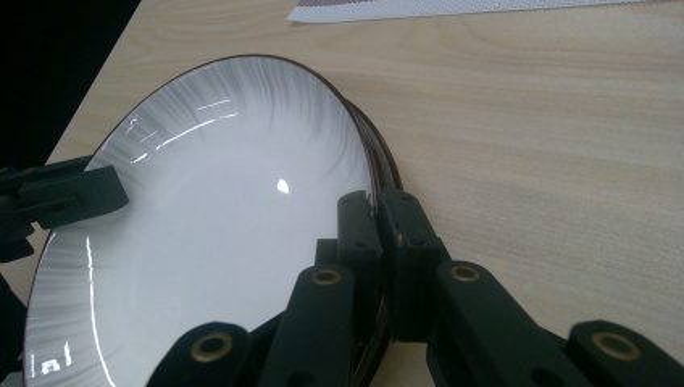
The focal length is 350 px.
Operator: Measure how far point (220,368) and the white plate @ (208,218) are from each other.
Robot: Between point (220,368) and the white plate @ (208,218), the distance is 15.9 centimeters.
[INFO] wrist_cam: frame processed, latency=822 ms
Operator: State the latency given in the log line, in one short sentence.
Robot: The logged latency is 822 ms.
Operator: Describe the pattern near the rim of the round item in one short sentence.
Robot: Fine grey streaks radiate around the edge of its white surface.
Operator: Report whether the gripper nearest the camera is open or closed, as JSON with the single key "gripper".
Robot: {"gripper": "closed"}
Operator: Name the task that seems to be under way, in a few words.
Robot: Picking up or handling plates
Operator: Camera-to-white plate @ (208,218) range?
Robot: Measured from the camera, the white plate @ (208,218) is 19.8 centimeters away.
